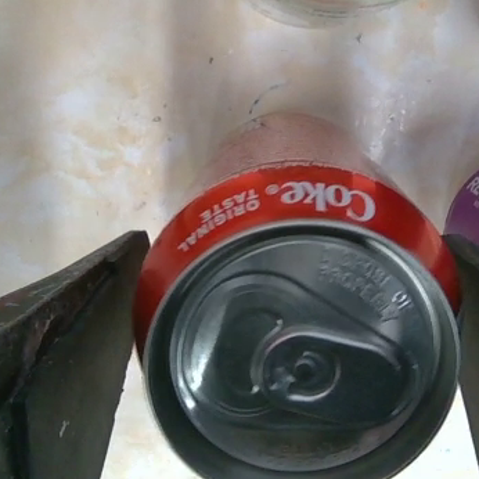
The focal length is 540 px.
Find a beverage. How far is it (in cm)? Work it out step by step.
Position in the image: (298, 291)
Edges: (171, 442), (415, 209)
Apparent span = √((415 − 171)² + (442 − 209)²) = 337 px
Real span ≈ 6.1 cm
Depth = focal length × real span ÷ apparent span = 540 × 6.1 ÷ 337 = 9.8 cm
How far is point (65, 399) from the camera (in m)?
0.098
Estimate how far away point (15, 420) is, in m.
0.082
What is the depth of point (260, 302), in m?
0.092
